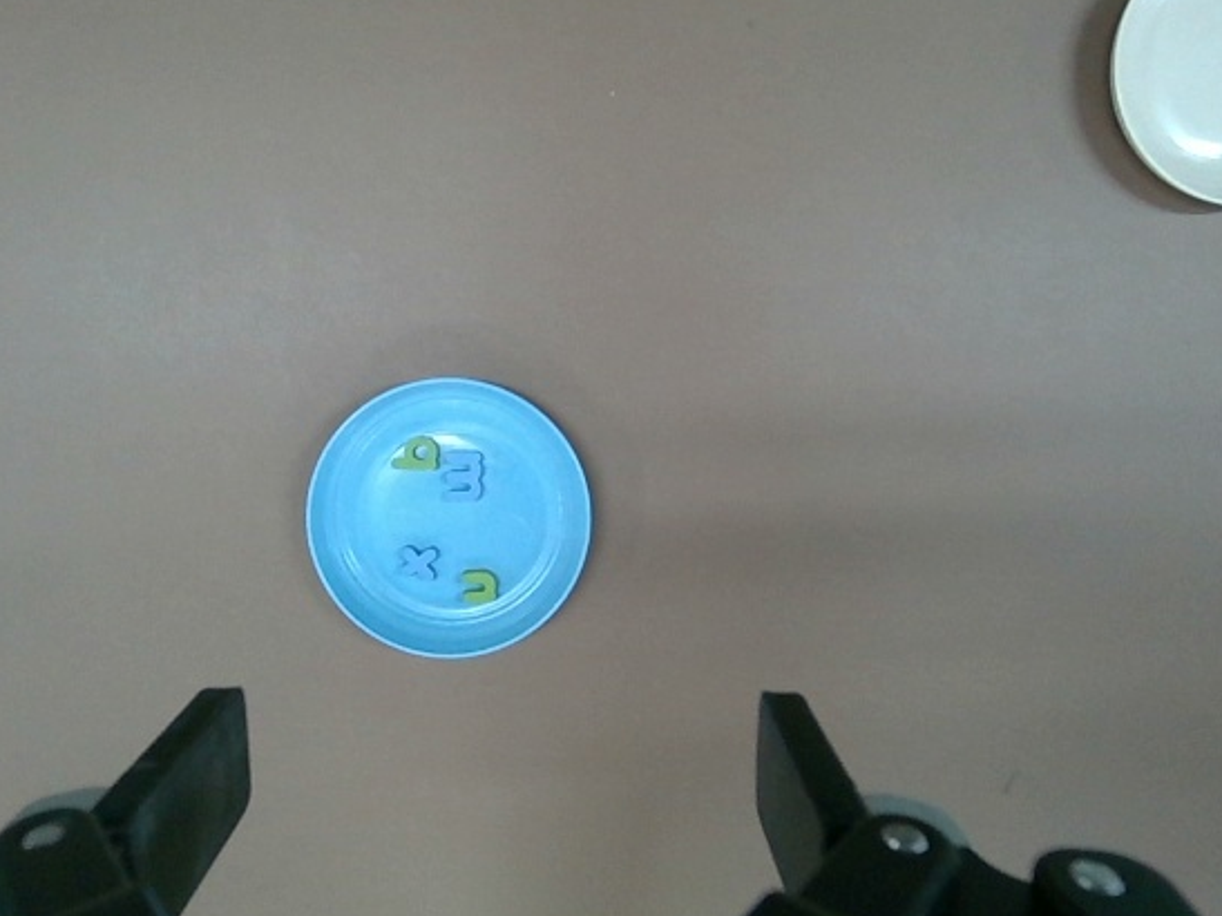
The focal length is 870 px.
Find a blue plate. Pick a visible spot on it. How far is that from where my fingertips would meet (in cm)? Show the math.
Where the fingertips would meet: at (502, 741), depth ~ 16.4 cm
Blue plate: at (447, 503), depth ~ 62.8 cm
Forward = object depth - fingertip depth = 62.8 - 16.4 = 46.4 cm
Right of the fingertips ~ -6.8 cm
Down from the fingertips ~ 0.3 cm
Straight-line distance = sqrt(forward**2 + right**2 + down**2) = sqrt(46.4**2 + (-6.8)**2 + 0.3**2) = 46.9 cm
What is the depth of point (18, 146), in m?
0.61
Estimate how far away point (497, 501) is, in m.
0.63
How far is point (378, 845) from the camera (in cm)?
64.8
